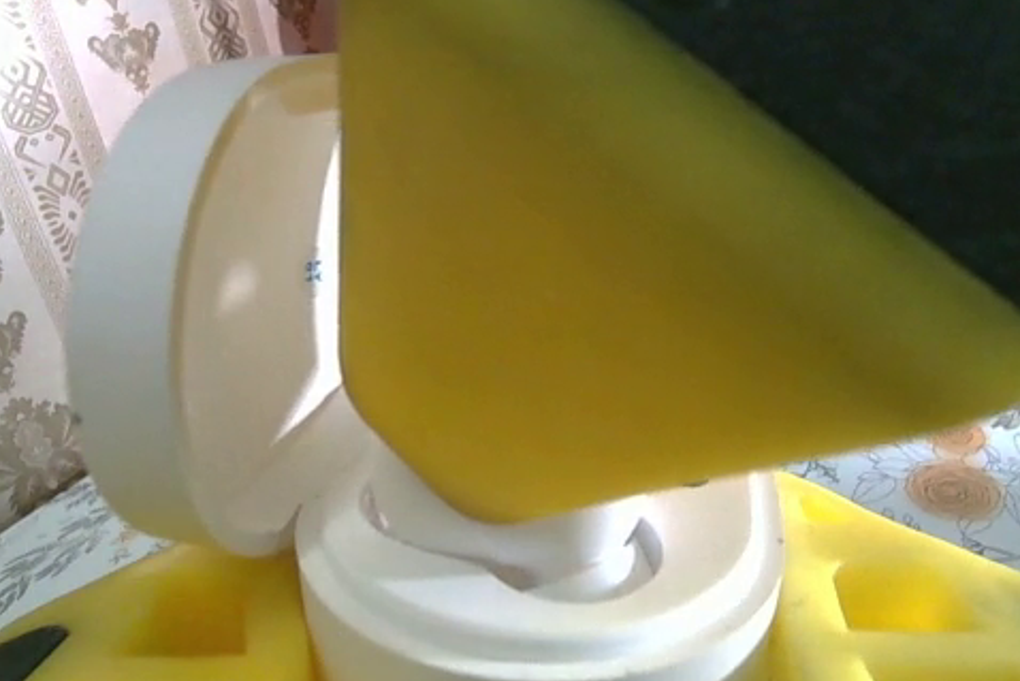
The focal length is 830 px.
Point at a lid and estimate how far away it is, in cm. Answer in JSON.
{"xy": [171, 391], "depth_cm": 5.1}
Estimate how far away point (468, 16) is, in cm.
3.3
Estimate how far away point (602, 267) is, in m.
0.036
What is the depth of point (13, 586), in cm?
41.7
